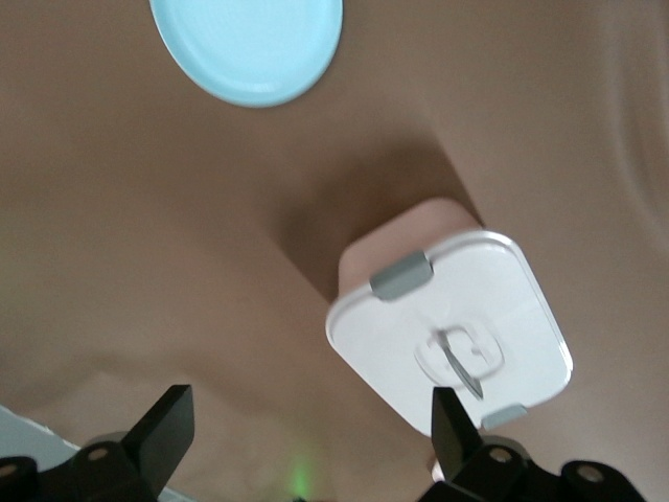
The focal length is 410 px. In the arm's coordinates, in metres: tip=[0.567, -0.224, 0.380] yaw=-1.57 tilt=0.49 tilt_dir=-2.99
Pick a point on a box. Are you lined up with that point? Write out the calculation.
Box: at (522, 303)
Going straight down, the gripper lands at: (301, 134)
Error right in the picture ≈ 0.238 m
Error up in the picture ≈ -0.158 m
Picture right, in the arm's axes = (cos(yaw), sin(yaw)) = (cos(-1.57), sin(-1.57)) = (0.001, -1.000)
Picture up, in the arm's axes = (-sin(yaw), cos(yaw)) = (1.000, 0.001)
Move = error right × picture right + error up × picture up = 0.238 × (0.001, -1.000) + (-0.158) × (1.000, 0.001) = (-0.158, -0.238) m
New position = tip + move = (0.567, -0.224) + (-0.158, -0.238) = (0.409, -0.462) m
Length of the move = √((-0.158)² + (-0.238)²) = 0.286 m
Lined up (within 0.02 m)? 0.286 ≥ 0.02, so no
